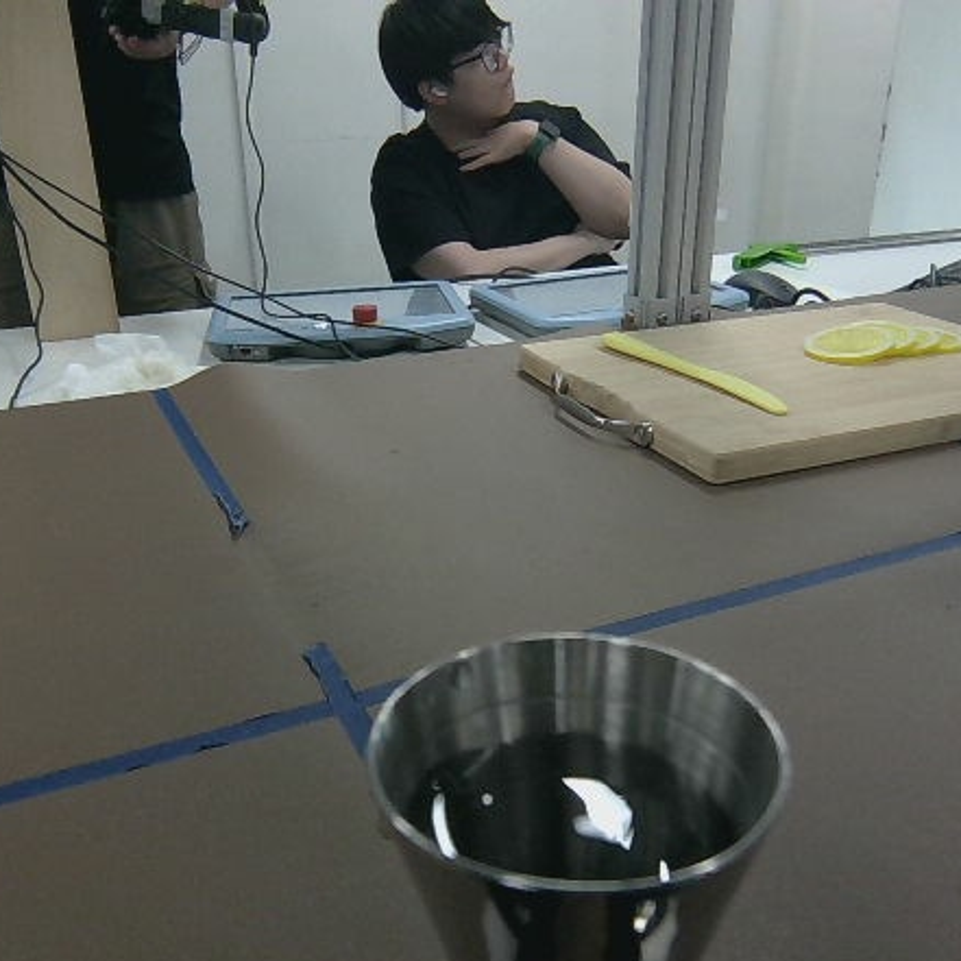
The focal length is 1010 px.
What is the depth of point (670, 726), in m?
0.213
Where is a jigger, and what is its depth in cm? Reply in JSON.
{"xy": [580, 789], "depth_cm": 21.5}
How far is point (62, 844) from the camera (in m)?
0.291
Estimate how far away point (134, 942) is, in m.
0.259
